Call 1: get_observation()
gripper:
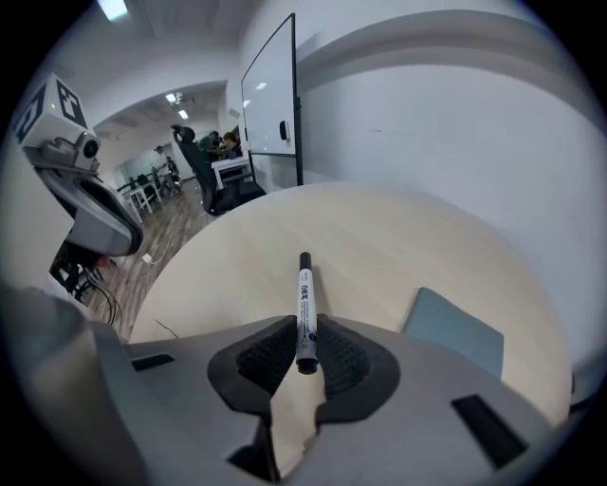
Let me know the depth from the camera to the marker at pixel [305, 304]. 122 millimetres
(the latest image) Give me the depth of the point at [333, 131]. 824 millimetres
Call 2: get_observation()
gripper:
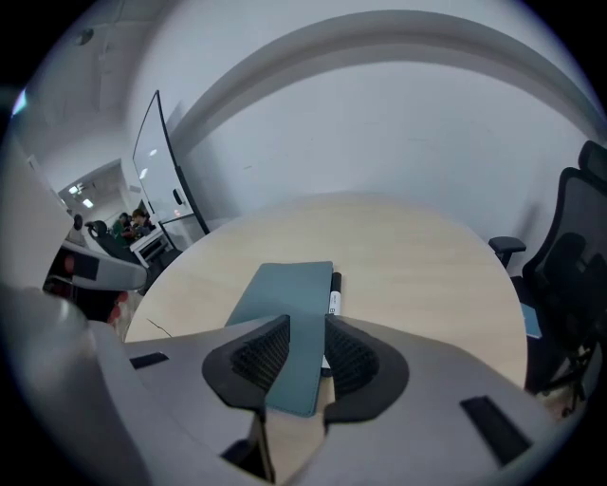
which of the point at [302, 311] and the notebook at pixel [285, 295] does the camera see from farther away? the notebook at pixel [285, 295]
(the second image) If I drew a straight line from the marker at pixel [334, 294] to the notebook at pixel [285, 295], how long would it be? 79 millimetres
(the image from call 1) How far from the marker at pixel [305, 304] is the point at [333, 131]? 1106 millimetres
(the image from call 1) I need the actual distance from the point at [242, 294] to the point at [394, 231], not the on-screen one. 322 millimetres
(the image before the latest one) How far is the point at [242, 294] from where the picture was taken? 188 millimetres
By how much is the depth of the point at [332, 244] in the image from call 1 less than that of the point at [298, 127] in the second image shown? 345 millimetres
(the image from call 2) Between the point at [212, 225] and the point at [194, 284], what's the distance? 1315 millimetres
